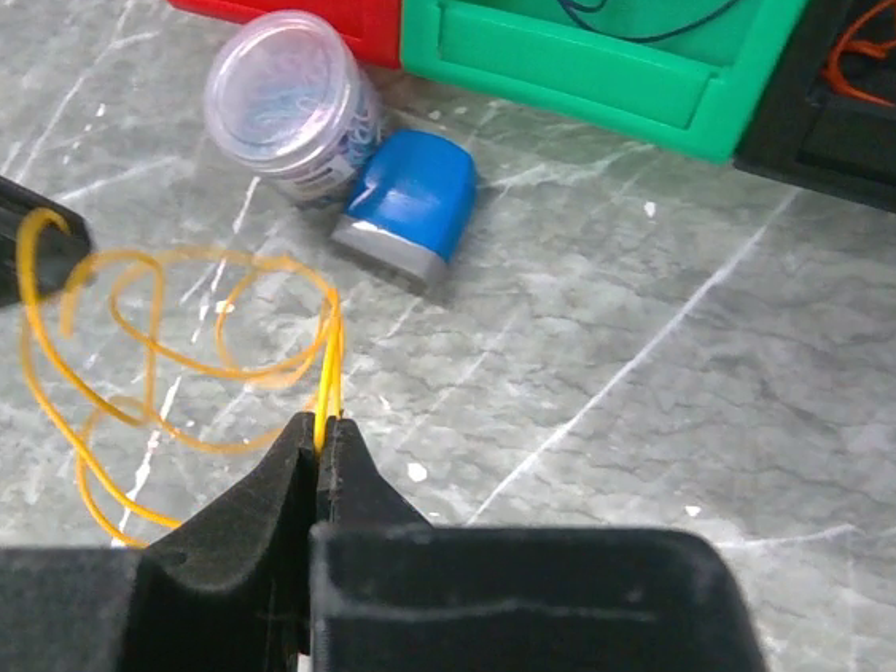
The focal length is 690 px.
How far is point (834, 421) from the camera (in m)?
0.225
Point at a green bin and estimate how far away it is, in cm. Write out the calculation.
Pixel: (492, 40)
Edge pixels: (403, 66), (774, 66)
Size in the image = 774 - 403 = 371 px
Physical size ≈ 12.1 cm
Distance from the camera = focal length * physical size / size in the image = 690 * 12.1 / 371 = 22.5 cm
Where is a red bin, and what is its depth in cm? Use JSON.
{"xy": [371, 10], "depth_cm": 25.2}
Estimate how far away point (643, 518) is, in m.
0.241
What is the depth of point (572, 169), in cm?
26.4
